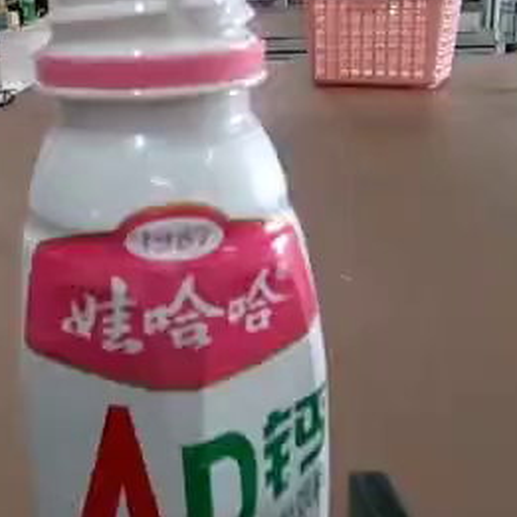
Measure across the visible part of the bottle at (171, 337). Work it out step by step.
Physical size ≈ 5.4 cm
Opposite edges: (22, 337), (321, 337)
Size in pixels = 321 - 22 = 299 px
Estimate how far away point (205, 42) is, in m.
0.12
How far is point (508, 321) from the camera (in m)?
0.44
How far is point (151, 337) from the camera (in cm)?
12.3
